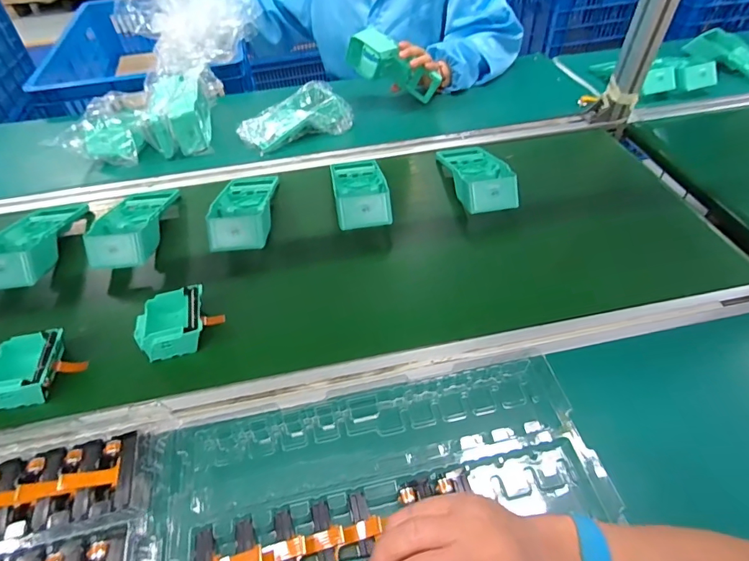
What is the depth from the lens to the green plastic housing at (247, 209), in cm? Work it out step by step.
Edges: (242, 178), (242, 250)
Actual size across the line of sight ≈ 10.9 cm
Size in the image = 250 − 178 = 72 px
Focal length ≈ 420 px
Distance = focal length × actual size ÷ size in the image = 420 × 10.9 ÷ 72 = 63.6 cm
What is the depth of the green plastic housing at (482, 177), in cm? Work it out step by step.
Edges: (436, 153), (518, 207)
Actual size across the line of sight ≈ 15.8 cm
Size in the image = √((518 − 436)² + (207 − 153)²) = 98 px
Distance = focal length × actual size ÷ size in the image = 420 × 15.8 ÷ 98 = 67.7 cm
